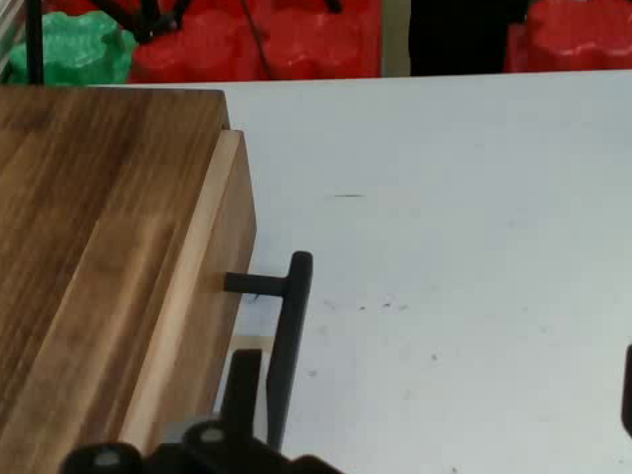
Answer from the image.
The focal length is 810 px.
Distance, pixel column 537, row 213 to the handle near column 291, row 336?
0.257m

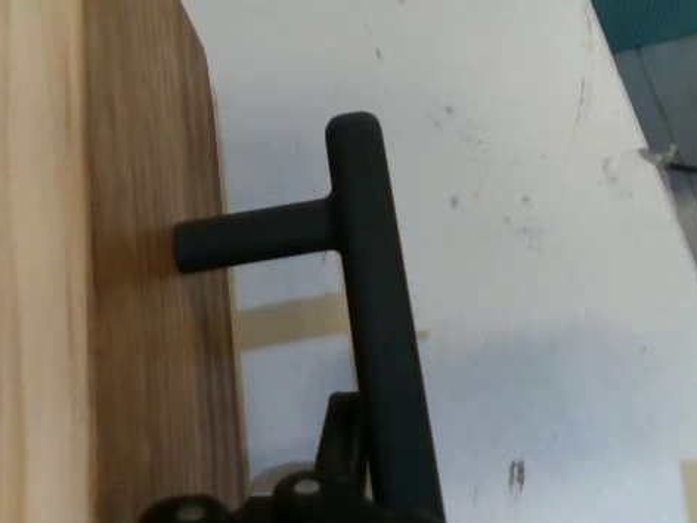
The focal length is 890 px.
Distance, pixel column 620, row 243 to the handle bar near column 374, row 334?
0.123m

